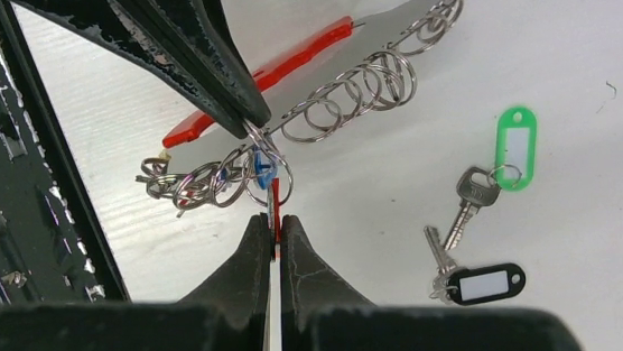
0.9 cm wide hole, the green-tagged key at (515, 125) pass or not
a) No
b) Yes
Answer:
a) No
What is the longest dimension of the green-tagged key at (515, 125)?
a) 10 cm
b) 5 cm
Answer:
b) 5 cm
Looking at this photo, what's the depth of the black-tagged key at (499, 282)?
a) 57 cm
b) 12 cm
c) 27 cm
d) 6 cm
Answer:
c) 27 cm
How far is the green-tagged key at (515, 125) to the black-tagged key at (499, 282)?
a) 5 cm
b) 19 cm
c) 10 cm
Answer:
c) 10 cm
